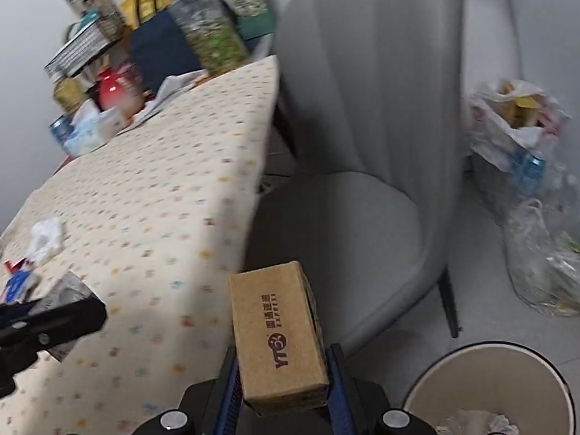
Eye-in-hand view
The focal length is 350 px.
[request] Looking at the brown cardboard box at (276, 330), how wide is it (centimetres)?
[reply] 2.6
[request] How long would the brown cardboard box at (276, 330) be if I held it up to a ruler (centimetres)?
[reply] 4.9
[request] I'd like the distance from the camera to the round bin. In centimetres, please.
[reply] 43.7
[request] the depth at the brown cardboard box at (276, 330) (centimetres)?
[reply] 10.9
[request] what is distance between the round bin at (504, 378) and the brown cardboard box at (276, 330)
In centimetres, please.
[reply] 49.9
